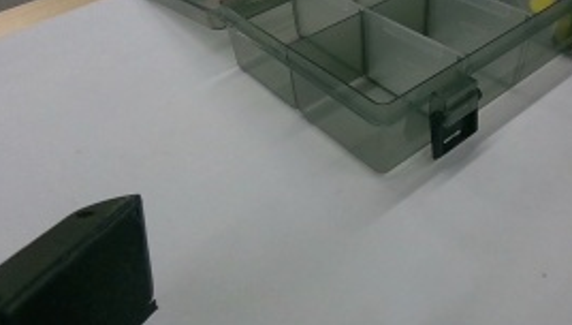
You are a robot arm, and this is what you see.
Which is closer to the camera if you compare the point at (344, 157) and the point at (547, 293)? The point at (547, 293).
At what distance from the camera does the box located at (387, 37) appear? Approximately 226 mm.
Guess how far the point at (474, 266) is from the lens. Approximately 172 mm.
What's the z-distance of the point at (474, 56) from the camera? Approximately 193 mm.
Depth-wise, the point at (148, 103) or the point at (451, 54): which comes first? The point at (451, 54).
What distance separates the point at (103, 157) from the camera? Approximately 246 mm.
